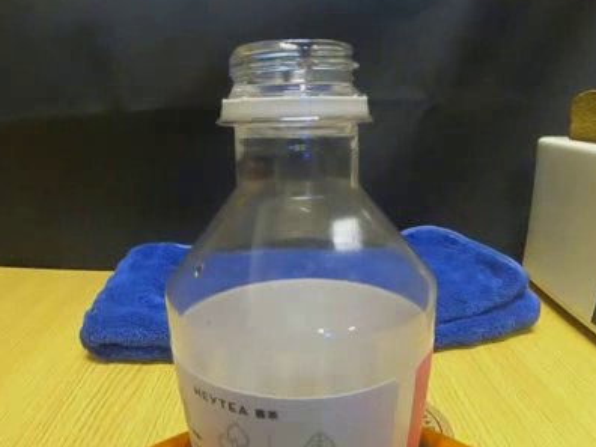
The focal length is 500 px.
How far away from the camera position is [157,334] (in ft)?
1.01

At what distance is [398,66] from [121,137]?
0.951 feet

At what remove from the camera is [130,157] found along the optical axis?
45.6 centimetres

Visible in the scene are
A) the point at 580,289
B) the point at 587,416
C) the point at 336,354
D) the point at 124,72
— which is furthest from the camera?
the point at 124,72

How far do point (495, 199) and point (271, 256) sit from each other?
1.511 feet

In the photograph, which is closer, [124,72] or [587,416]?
[587,416]

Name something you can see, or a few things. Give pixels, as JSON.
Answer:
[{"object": "water bottle", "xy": [301, 386]}]

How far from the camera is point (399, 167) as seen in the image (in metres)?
0.48

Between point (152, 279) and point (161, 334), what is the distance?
0.08m

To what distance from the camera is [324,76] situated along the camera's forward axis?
98mm

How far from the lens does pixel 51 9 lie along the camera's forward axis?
15.93 inches

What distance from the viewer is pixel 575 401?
0.806 ft

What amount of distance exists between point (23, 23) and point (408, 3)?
40.8 centimetres

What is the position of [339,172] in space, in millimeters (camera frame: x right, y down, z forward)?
(9, -13, 102)

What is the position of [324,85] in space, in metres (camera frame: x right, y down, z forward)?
(0.006, -0.034, 0.097)

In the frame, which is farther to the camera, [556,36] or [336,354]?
[556,36]

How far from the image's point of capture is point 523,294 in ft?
1.13

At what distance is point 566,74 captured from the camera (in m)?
0.46
